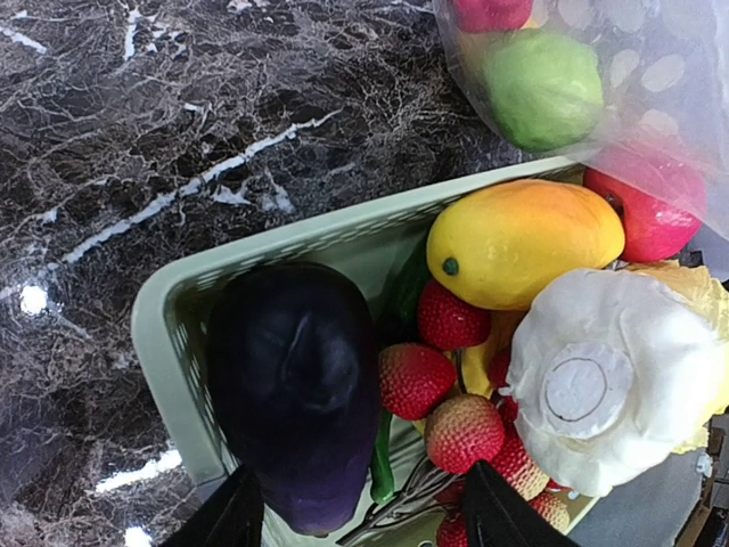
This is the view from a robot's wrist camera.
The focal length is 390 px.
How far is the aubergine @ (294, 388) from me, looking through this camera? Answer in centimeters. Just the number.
12.4
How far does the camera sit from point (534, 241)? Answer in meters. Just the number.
0.138
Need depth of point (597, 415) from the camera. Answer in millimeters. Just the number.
88
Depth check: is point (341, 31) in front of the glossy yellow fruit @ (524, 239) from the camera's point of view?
no
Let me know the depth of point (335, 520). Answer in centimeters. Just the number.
15.4
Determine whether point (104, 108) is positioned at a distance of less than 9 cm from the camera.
no
